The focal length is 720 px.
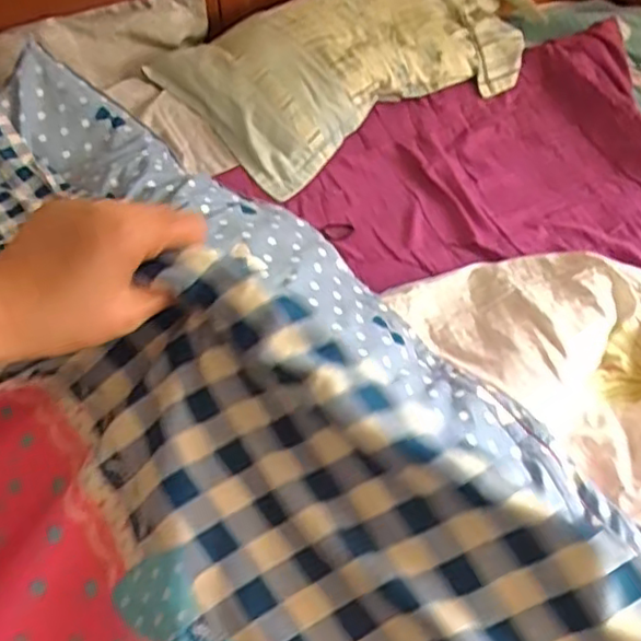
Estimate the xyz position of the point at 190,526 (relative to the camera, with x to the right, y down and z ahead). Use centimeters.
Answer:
(-7.9, 12.6, 44.7)

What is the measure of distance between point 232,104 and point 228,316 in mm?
754

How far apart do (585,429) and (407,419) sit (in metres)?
0.482

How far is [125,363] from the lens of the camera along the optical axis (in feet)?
1.686

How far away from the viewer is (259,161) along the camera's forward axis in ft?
3.683

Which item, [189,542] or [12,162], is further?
[12,162]

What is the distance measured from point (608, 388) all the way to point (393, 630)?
55.8cm

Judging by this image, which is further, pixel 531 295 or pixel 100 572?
pixel 531 295

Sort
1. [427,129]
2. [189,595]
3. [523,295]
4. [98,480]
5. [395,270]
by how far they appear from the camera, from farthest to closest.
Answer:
[427,129]
[395,270]
[523,295]
[98,480]
[189,595]

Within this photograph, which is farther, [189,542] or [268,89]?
[268,89]

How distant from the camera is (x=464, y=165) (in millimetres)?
1164

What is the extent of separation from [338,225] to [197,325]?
24.05 inches

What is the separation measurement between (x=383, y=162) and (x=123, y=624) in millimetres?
860

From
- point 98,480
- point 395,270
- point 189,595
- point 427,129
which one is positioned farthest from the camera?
point 427,129

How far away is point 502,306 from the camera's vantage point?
3.052ft

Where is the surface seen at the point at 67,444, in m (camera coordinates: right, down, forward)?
(-0.180, 0.088, 0.518)

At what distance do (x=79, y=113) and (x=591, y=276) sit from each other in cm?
77.3

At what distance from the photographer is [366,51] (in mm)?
1187

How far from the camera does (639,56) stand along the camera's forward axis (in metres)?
1.323

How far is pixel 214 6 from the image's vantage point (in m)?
1.424

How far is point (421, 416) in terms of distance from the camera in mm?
438

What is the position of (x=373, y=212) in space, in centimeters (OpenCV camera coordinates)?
(8.0, -16.3, 108.2)

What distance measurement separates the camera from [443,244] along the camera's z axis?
3.443 ft
